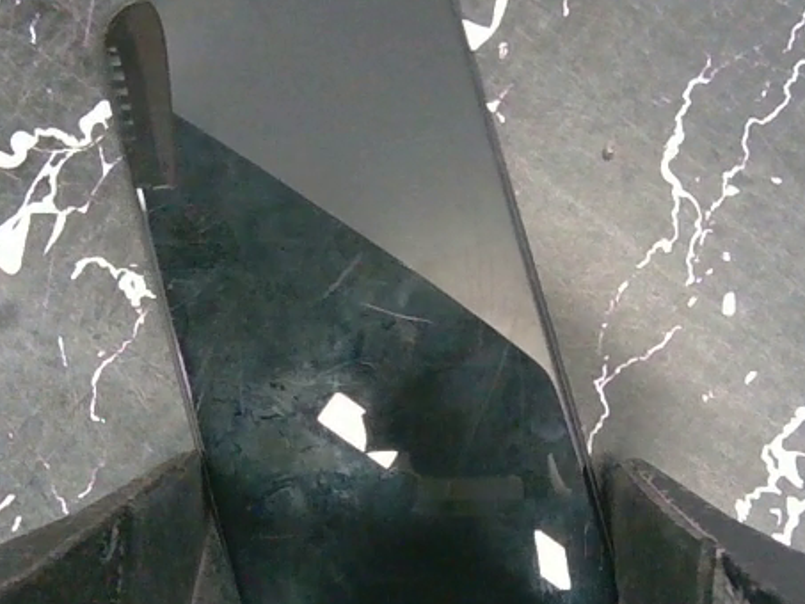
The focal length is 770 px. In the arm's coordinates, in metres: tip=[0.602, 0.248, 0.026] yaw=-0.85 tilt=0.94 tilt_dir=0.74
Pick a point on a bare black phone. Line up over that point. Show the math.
Bare black phone: pixel (402, 480)
Spot straight below the gripper: (408, 473)
Offset right in the picture: about -0.001 m
Offset up in the picture: about -0.001 m
Picture right, in the arm's axes = (cos(yaw), sin(yaw)) = (cos(-0.85), sin(-0.85)) = (0.660, -0.751)
Picture up, in the arm's axes = (-sin(yaw), cos(yaw)) = (0.751, 0.660)
Move = offset right * picture right + offset up * picture up = -0.001 * (0.660, -0.751) + (-0.001) * (0.751, 0.660) = (-0.001, 0.000) m
Goal = tip + move = (0.602, 0.248) + (-0.001, 0.000) = (0.601, 0.248) m
Length of the move = sqrt((-0.001)^2 + 0.000^2) = 0.001 m
Lined up already (within 0.02 m)? 0.001 < 0.02, so yes
